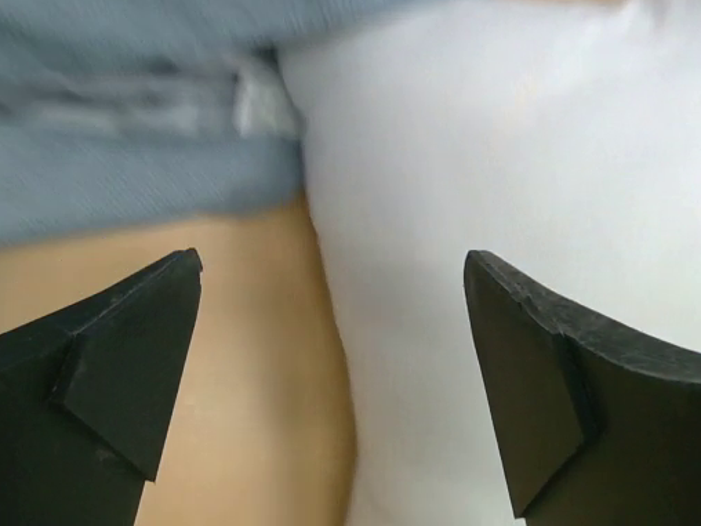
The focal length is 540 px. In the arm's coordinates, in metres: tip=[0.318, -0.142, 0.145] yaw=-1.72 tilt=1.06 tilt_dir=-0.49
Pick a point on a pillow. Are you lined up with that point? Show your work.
Pillow: pixel (595, 142)
Where the gripper would land, going straight down: (204, 253)
Gap right in the picture ≈ 0.108 m
Gap up in the picture ≈ 0.041 m
Picture right, in the arm's axes = (cos(yaw), sin(yaw)) = (cos(-1.72), sin(-1.72)) = (-0.149, -0.989)
Picture up, in the arm's axes = (-sin(yaw), cos(yaw)) = (0.989, -0.149)
Move = gap right × picture right + gap up × picture up = 0.108 × (-0.149, -0.989) + 0.041 × (0.989, -0.149) = (0.024, -0.113) m
Goal = tip + move = (0.318, -0.142) + (0.024, -0.113) = (0.342, -0.255) m
Distance to move = √(0.024² + (-0.113)²) = 0.116 m
Lined up (within 0.02 m)? 0.116 ≥ 0.02, so no
